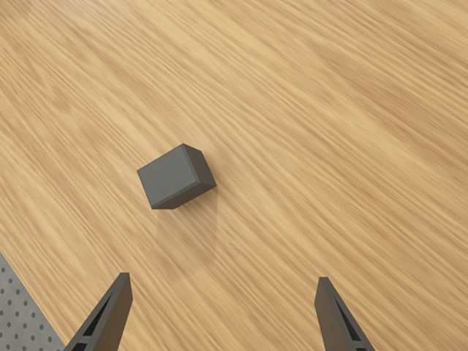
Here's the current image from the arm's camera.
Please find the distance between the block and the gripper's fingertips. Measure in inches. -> Distance is 2.9 inches.
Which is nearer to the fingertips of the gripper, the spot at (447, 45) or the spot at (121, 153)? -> The answer is the spot at (121, 153).
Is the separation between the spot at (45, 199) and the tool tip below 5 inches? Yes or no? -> No.
